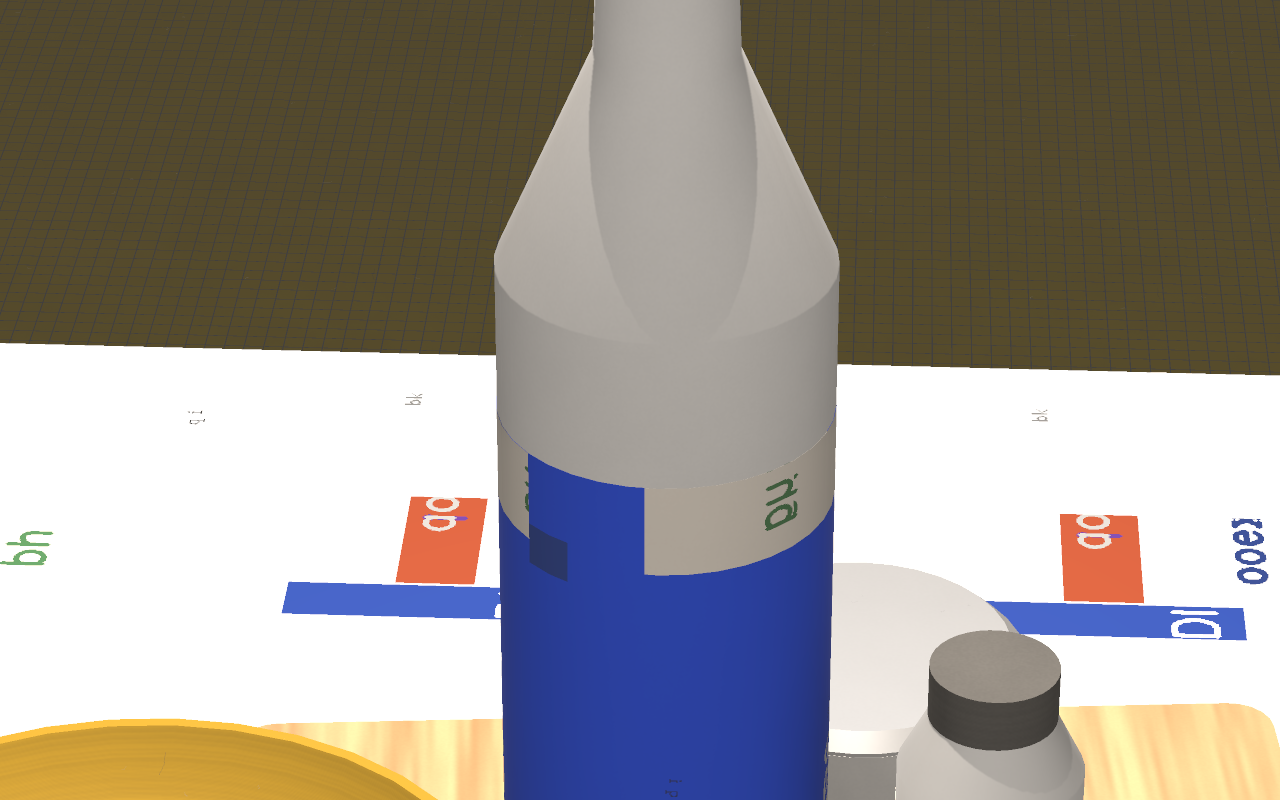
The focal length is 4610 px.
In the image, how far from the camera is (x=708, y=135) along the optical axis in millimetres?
975

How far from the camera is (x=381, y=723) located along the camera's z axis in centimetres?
118.6

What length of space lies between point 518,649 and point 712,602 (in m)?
0.05

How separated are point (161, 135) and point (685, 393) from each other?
2349mm

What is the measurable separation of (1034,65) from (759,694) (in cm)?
240.1

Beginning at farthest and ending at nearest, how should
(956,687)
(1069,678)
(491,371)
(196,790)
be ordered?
(491,371) → (1069,678) → (196,790) → (956,687)

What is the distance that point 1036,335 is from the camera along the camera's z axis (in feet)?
10.00

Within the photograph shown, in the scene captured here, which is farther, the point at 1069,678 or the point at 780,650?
the point at 1069,678

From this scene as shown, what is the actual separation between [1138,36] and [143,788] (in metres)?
2.41

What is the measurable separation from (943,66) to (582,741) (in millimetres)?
2393

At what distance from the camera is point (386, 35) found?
3.44 metres

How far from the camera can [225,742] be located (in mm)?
1111

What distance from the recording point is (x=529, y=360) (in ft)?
3.27

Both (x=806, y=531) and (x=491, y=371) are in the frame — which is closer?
(x=806, y=531)

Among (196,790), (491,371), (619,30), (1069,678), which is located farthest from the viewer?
(491,371)

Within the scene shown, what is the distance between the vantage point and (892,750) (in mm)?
1120

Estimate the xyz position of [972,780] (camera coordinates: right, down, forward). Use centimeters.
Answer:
(7.5, 8.6, 104.3)

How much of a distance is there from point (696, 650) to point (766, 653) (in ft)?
0.06

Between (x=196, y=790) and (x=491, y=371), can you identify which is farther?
(x=491, y=371)

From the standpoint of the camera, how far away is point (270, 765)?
1.11 meters

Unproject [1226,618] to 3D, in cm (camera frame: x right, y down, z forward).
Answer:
(15.7, 5.8, 122.9)

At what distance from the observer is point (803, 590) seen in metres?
1.03

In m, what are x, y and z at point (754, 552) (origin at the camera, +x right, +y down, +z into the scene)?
(0.025, 0.033, 1.011)
